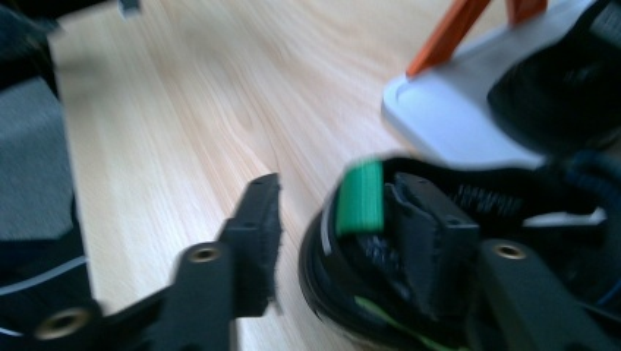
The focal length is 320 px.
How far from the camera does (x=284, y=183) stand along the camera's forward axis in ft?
0.68

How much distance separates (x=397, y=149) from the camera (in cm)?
21.3

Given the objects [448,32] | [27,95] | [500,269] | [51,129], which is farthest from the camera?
[27,95]

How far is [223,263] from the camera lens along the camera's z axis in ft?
0.21

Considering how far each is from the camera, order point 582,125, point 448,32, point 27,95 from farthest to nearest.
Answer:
point 27,95, point 448,32, point 582,125

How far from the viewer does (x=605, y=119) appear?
175 mm

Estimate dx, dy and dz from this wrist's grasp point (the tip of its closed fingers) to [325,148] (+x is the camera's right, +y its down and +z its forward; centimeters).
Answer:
(0.2, -2.5, 10.7)

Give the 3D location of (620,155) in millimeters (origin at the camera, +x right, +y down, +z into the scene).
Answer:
(181, -11, 184)

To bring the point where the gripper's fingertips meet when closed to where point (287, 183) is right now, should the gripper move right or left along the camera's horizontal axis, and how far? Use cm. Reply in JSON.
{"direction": "left", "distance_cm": 2.3}

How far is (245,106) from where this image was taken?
25.0 centimetres

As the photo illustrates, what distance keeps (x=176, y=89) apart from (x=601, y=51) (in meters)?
0.29

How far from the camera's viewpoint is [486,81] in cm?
22.9

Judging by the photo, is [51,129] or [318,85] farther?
[51,129]

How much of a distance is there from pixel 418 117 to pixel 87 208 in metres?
0.23

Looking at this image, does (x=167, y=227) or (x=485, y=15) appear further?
(x=485, y=15)

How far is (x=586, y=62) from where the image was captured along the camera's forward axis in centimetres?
18.7

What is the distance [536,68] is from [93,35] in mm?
396

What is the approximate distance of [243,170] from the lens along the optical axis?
21.5 centimetres

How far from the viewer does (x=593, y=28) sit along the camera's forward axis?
180 mm

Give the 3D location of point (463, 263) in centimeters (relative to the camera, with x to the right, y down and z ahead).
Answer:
(3.4, 2.0, 7.1)

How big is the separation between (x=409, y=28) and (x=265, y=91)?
0.475ft

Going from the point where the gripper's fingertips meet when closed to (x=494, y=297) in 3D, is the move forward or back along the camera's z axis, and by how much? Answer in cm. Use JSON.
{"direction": "back", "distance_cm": 5.4}

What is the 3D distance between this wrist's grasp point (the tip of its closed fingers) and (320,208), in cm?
8.3

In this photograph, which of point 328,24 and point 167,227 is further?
point 328,24

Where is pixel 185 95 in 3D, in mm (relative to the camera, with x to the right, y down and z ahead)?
(-103, -66, 263)

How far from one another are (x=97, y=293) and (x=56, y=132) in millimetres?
1188

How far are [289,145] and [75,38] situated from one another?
0.28 metres
